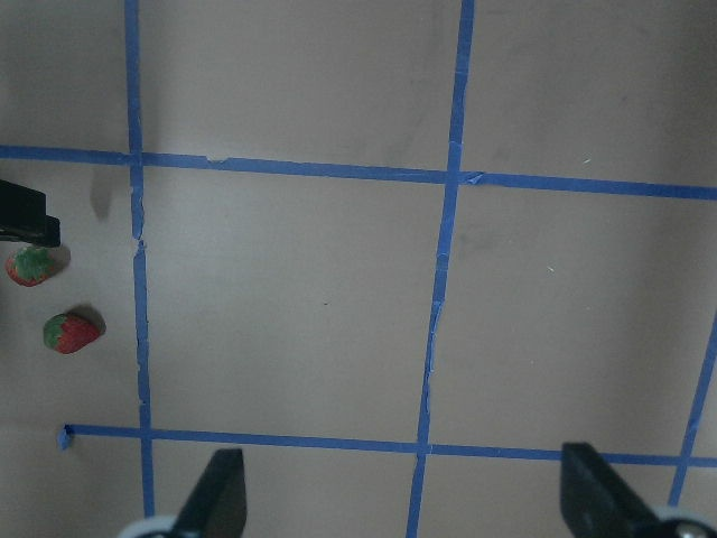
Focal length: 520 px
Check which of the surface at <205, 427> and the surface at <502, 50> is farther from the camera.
The surface at <205, 427>
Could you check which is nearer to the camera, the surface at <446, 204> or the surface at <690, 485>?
The surface at <446, 204>
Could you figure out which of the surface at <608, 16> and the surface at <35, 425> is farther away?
The surface at <35, 425>
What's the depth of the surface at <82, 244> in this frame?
About 16.2 inches
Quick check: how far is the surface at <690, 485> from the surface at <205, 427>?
About 17.3 inches
